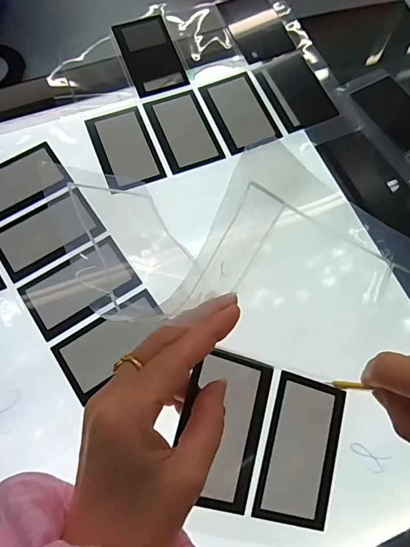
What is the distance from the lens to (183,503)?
0.200 m

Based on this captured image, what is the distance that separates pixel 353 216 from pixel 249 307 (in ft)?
0.409

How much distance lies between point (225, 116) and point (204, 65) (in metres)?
0.065

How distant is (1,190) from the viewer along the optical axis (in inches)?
14.46

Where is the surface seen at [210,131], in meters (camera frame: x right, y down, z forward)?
(0.005, -0.133, 0.396)

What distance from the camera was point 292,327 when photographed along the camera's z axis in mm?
329

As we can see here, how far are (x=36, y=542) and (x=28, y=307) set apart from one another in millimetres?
190

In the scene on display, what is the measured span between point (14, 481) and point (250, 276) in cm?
21.5

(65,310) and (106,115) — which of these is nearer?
(65,310)

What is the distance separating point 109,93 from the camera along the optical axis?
408 millimetres

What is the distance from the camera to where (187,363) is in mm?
206

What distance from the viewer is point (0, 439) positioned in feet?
0.942

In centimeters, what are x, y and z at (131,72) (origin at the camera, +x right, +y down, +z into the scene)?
(-7.2, -19.7, 41.3)

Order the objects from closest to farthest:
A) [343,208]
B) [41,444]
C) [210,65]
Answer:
[41,444] → [343,208] → [210,65]

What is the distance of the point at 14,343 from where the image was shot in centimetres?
31.4

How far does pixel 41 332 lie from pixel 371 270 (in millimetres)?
265

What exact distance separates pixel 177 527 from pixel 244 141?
31.4 centimetres

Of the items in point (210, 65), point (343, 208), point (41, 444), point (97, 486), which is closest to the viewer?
point (97, 486)

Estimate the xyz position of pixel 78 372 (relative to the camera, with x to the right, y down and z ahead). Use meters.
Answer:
(-0.093, 0.073, 0.310)

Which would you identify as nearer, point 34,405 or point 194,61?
point 34,405

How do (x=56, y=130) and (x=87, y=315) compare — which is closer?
(x=87, y=315)

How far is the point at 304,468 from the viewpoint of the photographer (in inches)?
10.74

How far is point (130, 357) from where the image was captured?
21.6 centimetres
